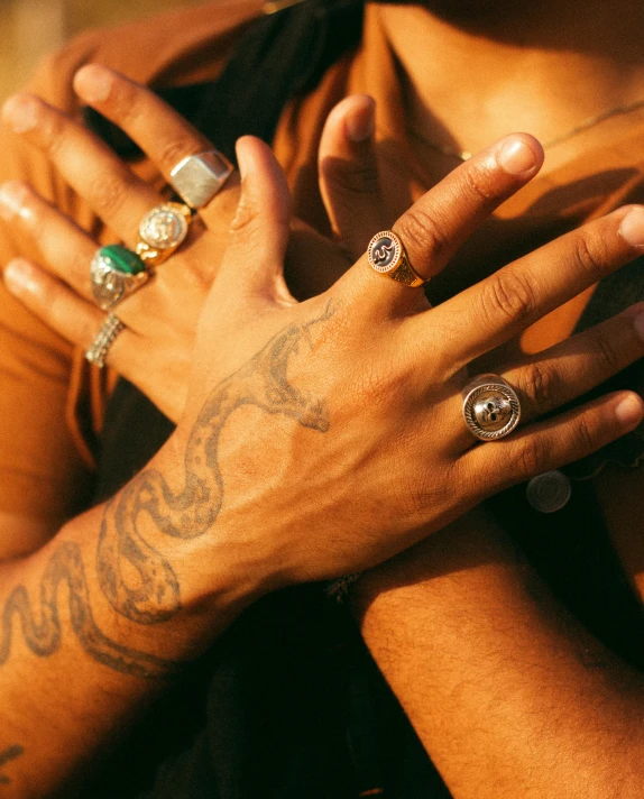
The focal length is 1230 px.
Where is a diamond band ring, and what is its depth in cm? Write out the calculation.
Pixel: (104, 340)
Opposite edges: (92, 363), (117, 317)
Apparent span = √((117 − 92)² + (363 − 317)²) = 52 px
True span ≈ 1.9 cm
Depth = focal length × true span / apparent span = 1230 × 1.9 / 52 = 44.9 cm
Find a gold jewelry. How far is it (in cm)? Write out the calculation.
Pixel: (163, 231)
Opposite edges: (144, 263), (181, 203)
Apparent span = √((181 − 144)² + (263 − 203)²) = 70 px
True span ≈ 2.4 cm
Depth = focal length × true span / apparent span = 1230 × 2.4 / 70 = 42.2 cm
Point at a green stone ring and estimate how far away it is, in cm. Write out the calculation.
Pixel: (116, 275)
Opposite edges: (99, 305), (130, 250)
Apparent span = √((130 − 99)² + (305 − 250)²) = 63 px
True span ≈ 2.2 cm
Depth = focal length × true span / apparent span = 1230 × 2.2 / 63 = 43.0 cm
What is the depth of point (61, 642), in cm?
40.7
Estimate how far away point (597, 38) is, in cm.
45.2
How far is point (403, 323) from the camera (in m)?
0.371
